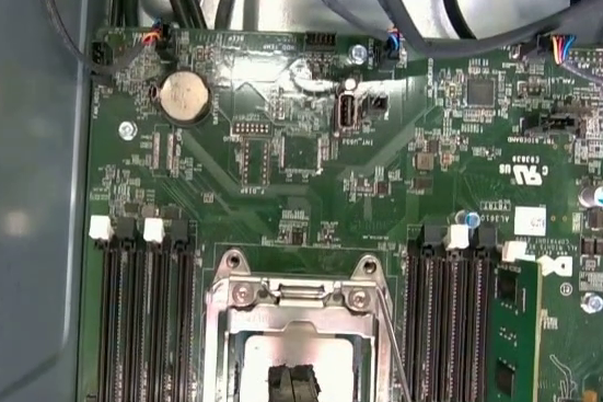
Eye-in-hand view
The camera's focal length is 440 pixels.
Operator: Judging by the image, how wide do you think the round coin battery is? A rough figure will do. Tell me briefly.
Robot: About 20 millimeters, judging by the image.
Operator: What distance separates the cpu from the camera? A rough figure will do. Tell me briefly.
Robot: 170 millimeters, roughly.
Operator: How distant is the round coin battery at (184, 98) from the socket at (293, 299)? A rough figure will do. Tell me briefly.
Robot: My estimate is 92 millimeters.
